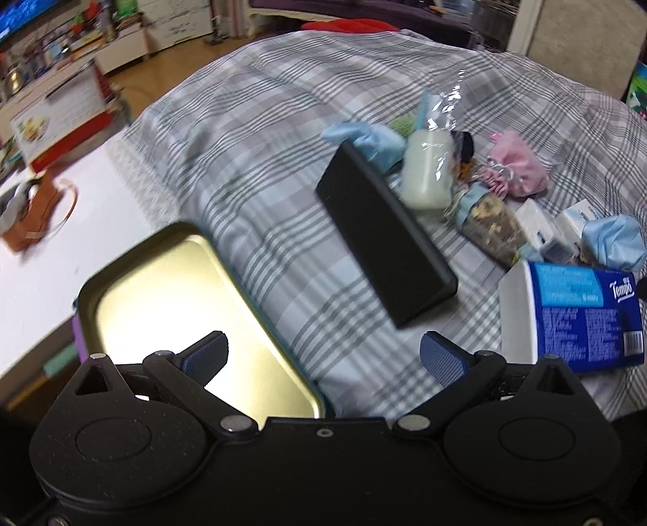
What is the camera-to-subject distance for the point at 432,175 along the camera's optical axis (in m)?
0.27

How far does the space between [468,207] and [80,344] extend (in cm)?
47.4

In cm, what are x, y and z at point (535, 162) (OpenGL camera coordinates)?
(25.2, 12.3, -28.6)

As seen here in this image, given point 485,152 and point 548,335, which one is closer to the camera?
point 548,335

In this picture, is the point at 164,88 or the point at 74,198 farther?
the point at 164,88

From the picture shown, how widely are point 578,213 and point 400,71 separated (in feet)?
1.19

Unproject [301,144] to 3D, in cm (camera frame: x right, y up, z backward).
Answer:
(-3.2, 15.1, -36.1)

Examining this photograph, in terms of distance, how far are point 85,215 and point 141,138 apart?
0.19 meters

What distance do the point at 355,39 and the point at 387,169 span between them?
477 millimetres

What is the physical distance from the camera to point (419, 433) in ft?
0.19

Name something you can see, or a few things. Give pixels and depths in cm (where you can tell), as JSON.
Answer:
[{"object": "light blue cloth", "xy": [615, 243]}, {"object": "long black case", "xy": [384, 239], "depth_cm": 23.2}, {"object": "white table", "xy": [81, 211], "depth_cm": 42.3}, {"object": "pink pouch", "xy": [520, 166], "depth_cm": 28.3}, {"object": "blue tissue box", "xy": [582, 316], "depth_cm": 17.3}, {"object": "gold tray", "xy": [170, 291], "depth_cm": 32.5}]

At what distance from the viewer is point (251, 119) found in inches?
15.20

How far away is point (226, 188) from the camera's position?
331 mm

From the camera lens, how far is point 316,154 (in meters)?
0.35

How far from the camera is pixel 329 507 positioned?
0.04m

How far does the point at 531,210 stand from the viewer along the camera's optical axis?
23.7 cm

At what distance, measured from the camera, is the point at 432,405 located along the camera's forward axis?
6.7 cm

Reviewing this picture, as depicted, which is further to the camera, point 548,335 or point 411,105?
point 411,105
